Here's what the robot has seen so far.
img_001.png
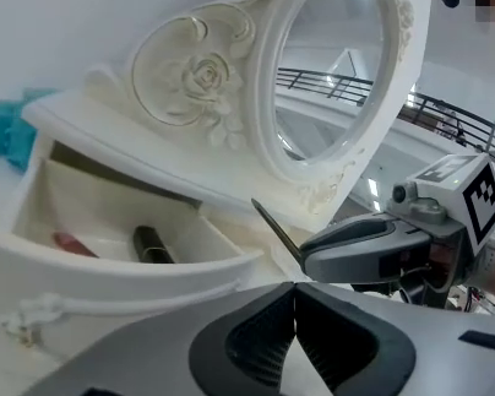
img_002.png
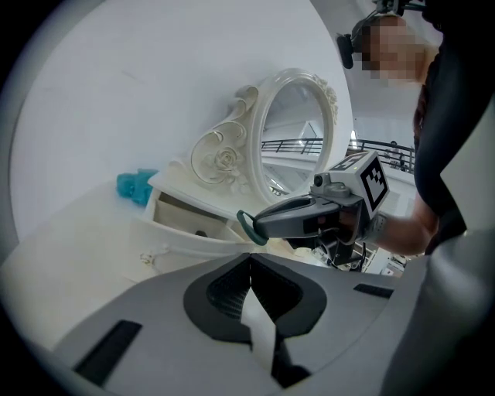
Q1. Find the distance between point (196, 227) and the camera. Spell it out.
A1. twenty-two centimetres

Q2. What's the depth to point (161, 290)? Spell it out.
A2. four centimetres

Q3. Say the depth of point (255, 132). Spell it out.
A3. thirty-one centimetres

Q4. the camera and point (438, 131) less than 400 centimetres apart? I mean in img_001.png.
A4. yes

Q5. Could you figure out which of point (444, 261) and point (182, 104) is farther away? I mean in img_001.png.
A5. point (182, 104)

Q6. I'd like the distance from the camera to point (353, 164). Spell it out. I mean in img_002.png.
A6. twelve centimetres

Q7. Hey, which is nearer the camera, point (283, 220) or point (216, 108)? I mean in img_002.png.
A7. point (283, 220)

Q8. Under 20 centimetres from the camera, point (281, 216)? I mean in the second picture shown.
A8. yes

